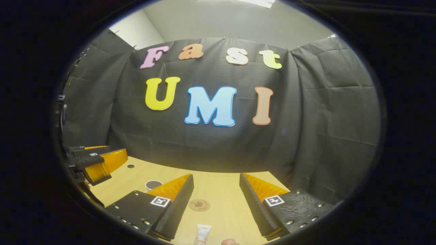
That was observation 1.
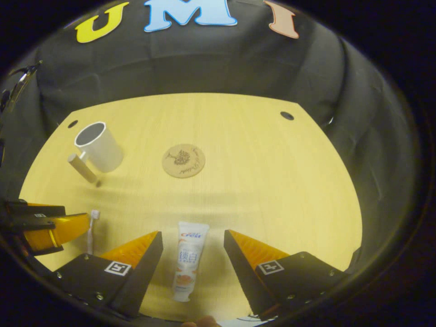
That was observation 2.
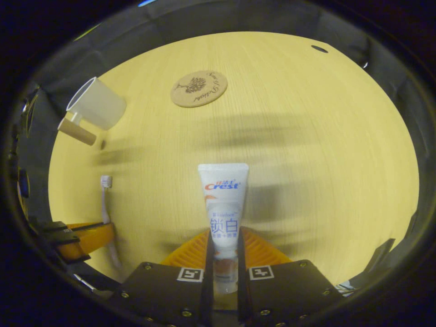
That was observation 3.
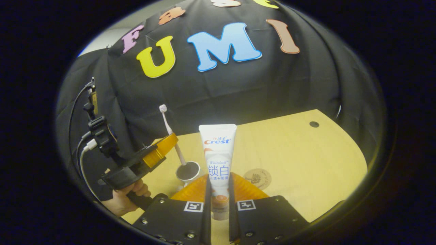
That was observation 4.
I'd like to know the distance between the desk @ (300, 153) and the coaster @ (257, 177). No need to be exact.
20 cm
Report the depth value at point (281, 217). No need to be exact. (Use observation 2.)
25 cm
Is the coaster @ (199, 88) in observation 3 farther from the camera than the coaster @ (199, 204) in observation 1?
no
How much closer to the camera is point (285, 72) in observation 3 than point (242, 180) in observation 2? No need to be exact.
11 cm
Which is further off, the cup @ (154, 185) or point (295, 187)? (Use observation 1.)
point (295, 187)
